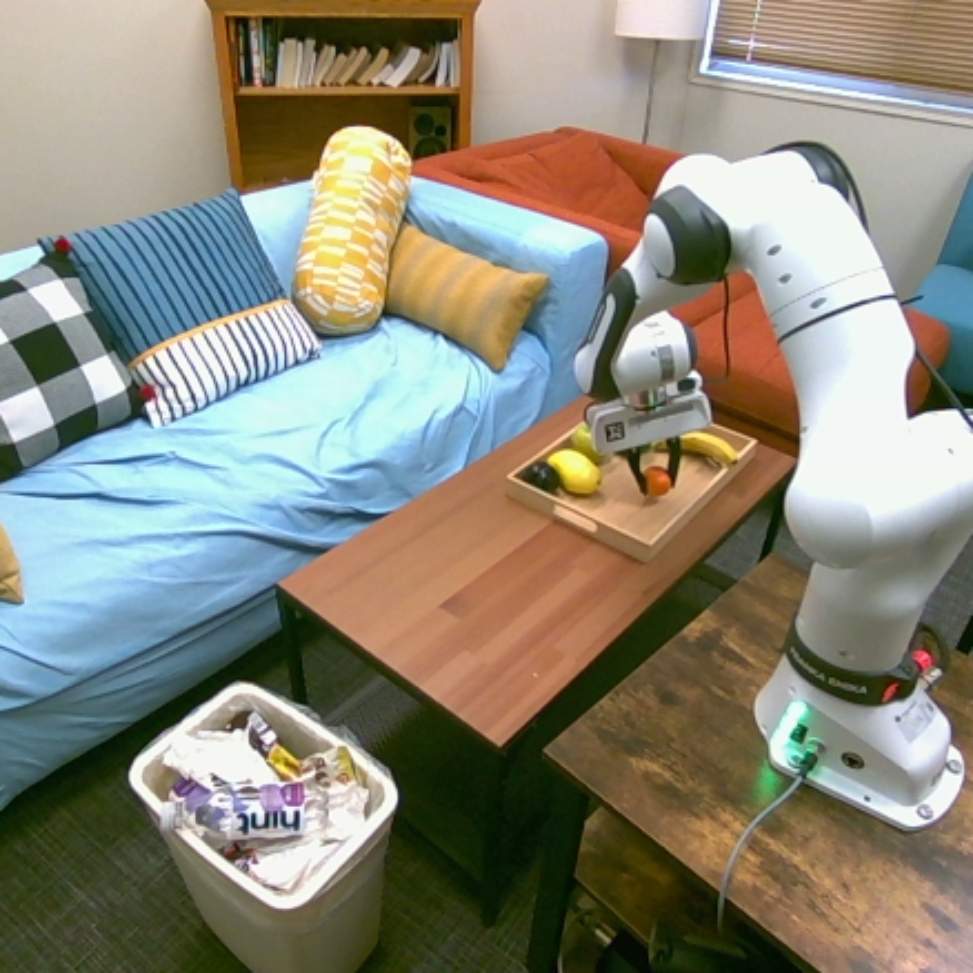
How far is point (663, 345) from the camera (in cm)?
126.8
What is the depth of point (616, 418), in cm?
142.7
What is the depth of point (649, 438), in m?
1.447
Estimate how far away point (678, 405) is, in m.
1.430
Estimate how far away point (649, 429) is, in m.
1.440
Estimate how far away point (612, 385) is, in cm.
125.9
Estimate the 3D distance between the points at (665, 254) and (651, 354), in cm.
21.2
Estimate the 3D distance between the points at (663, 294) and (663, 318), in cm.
19.3
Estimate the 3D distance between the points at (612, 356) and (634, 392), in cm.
9.0
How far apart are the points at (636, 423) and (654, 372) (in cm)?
17.7
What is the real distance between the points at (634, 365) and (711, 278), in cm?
20.5
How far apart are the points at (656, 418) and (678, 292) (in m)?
0.362
